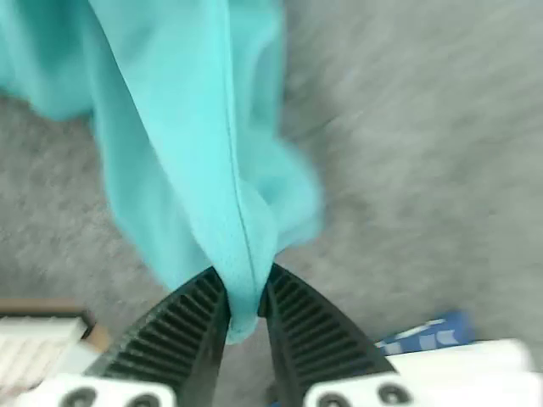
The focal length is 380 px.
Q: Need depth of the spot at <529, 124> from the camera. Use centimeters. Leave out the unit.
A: 24.4
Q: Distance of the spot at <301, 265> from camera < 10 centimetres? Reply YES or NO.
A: NO
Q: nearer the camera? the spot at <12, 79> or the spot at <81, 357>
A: spot at <12, 79>
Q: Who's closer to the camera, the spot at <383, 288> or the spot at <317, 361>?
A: spot at <317, 361>
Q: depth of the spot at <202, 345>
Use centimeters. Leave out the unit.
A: 9.2
